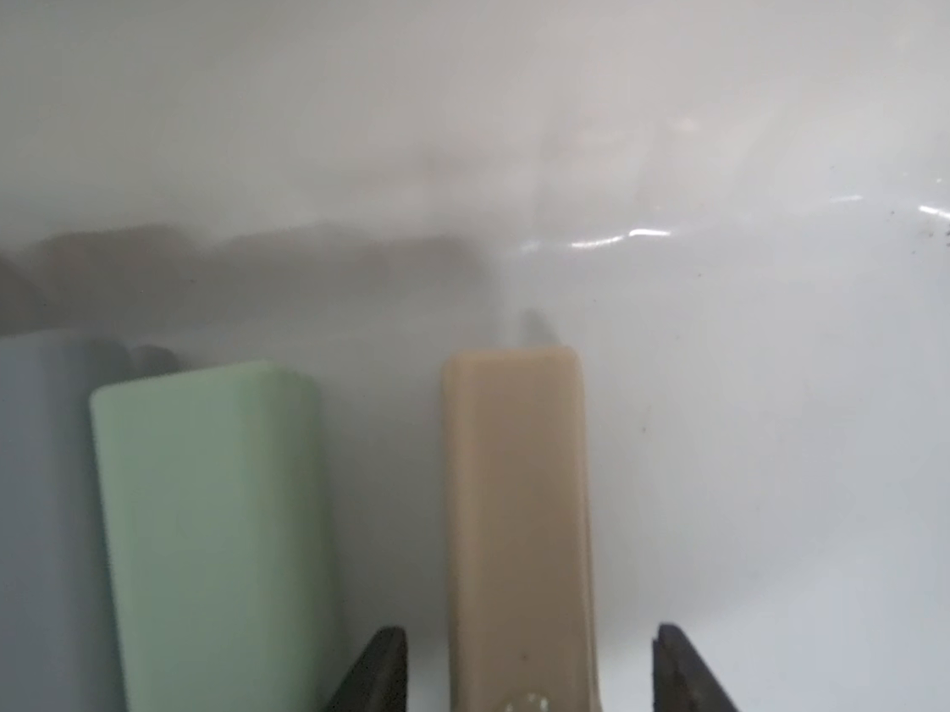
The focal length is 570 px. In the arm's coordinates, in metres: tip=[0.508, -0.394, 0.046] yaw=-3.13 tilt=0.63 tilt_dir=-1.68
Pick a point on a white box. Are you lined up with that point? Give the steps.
White box: pixel (775, 96)
Spot straight below the gripper: (528, 658)
Offset right in the picture ≈ 0.051 m
Offset up in the picture ≈ 0.096 m
Picture right, in the arm's axes = (cos(yaw), sin(yaw)) = (cos(-3.13), sin(-3.13)) = (-1.000, -0.012)
Picture up, in the arm's axes = (-sin(yaw), cos(yaw)) = (0.012, -1.000)
Move = offset right · picture right + offset up · picture up = 0.051 · (-1.000, -0.012) + 0.096 · (0.012, -1.000) = (-0.050, -0.097) m
Target = tip + move = (0.508, -0.394) + (-0.050, -0.097) = (0.458, -0.491) m
Length of the move = √((-0.050)² + (-0.097)²) = 0.109 m
Lined up (within 0.02 m)? 0.109 ≥ 0.02, so no
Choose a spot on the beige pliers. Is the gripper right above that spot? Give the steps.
Beige pliers: pixel (521, 516)
Spot straight below the gripper: (528, 658)
Offset right in the picture ≈ -0.002 m
Offset up in the picture ≈ 0.023 m
Picture right, in the arm's axes = (cos(yaw), sin(yaw)) = (cos(-3.13), sin(-3.13)) = (-1.000, -0.012)
Picture up, in the arm's axes = (-sin(yaw), cos(yaw)) = (0.012, -1.000)
Move = offset right · picture right + offset up · picture up = -0.002 · (-1.000, -0.012) + 0.023 · (0.012, -1.000) = (0.002, -0.023) m
Target = tip + move = (0.508, -0.394) + (0.002, -0.023) = (0.510, -0.417) m
Length of the move = √(0.002² + (-0.023)²) = 0.023 m
Lined up (within 0.02 m)? 0.023 ≥ 0.02, so no
